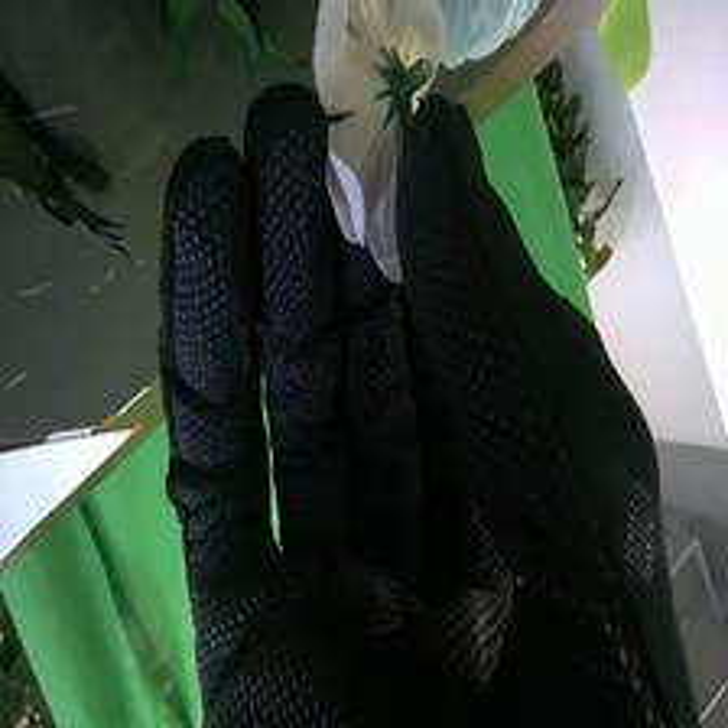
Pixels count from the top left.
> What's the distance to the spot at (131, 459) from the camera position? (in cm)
Approximately 119.4 centimetres.
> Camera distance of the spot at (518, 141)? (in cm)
I'd estimate 124.1 centimetres.
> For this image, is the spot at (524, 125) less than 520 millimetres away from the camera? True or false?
False
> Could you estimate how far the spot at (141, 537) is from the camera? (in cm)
Roughly 118.7 centimetres from the viewpoint.
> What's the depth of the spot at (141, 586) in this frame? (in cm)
Roughly 118.0 centimetres.
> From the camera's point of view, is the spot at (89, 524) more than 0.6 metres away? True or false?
True
